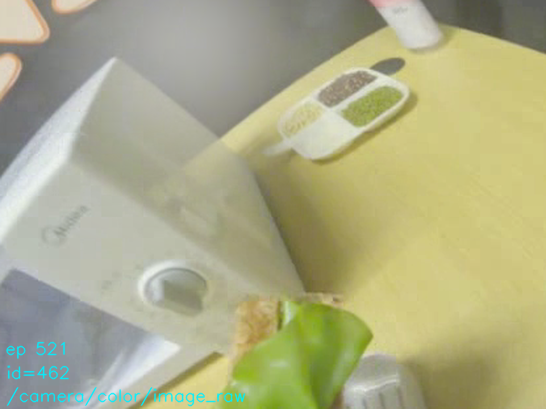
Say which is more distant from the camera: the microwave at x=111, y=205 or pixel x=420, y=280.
Pixel x=420, y=280
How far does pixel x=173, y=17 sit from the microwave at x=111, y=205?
About 47.1 cm
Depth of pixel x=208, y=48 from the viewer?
About 60.2 cm
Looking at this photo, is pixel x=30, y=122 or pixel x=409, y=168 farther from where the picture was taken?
Pixel x=30, y=122
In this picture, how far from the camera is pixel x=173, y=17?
About 55.7 cm
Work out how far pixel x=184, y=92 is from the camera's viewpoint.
About 63.5 cm
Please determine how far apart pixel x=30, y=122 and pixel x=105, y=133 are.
About 44.9 cm
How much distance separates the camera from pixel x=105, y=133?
About 24.7 cm
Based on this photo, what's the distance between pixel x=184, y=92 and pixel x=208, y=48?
About 8.9 cm
